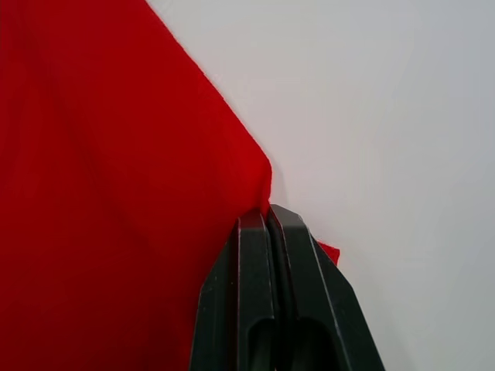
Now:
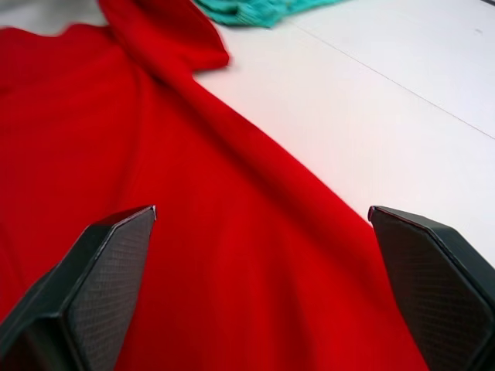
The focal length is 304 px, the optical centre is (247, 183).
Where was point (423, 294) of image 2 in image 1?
on the gripper
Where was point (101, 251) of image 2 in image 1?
on the gripper
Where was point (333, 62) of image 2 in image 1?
out of view
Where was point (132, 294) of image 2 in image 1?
on the gripper
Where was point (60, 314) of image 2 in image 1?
on the gripper
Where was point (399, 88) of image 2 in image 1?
out of view
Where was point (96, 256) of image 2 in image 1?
on the gripper
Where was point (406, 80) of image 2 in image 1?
out of view
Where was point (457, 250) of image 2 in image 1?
on the gripper
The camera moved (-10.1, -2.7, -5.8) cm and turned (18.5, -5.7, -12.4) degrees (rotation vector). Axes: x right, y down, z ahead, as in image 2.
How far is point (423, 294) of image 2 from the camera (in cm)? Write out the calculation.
In image 1: it moves with the camera, so can't triangulate
Estimated depth ≈ 7.2 cm
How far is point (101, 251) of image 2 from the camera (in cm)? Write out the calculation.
In image 1: it moves with the camera, so can't triangulate
Estimated depth ≈ 6.6 cm
